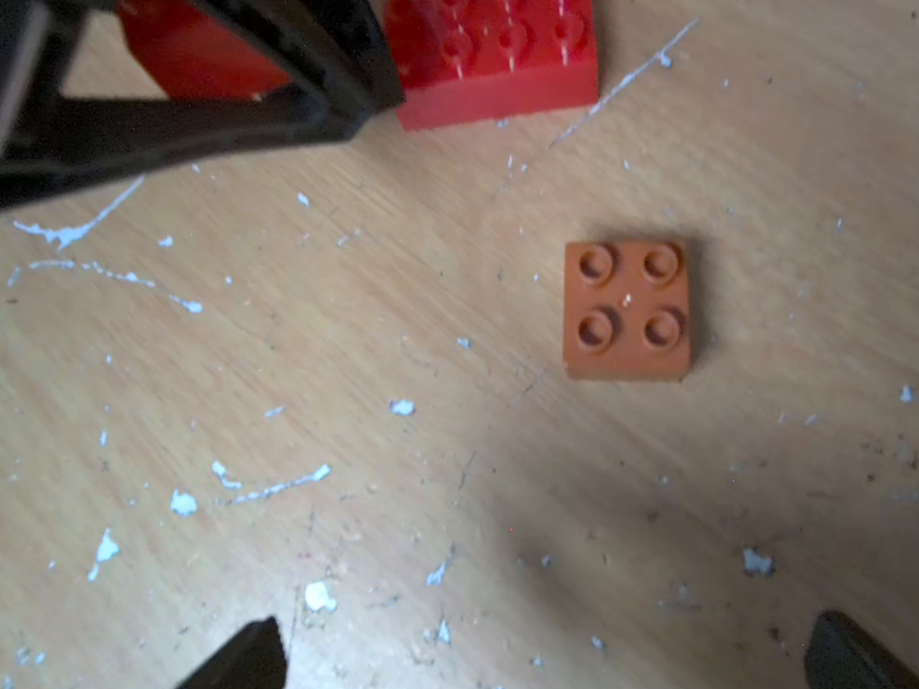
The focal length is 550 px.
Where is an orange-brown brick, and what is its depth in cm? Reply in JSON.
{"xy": [628, 281], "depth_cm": 14.1}
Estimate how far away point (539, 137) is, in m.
0.176
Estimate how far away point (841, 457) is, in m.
0.145
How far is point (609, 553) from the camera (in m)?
0.146
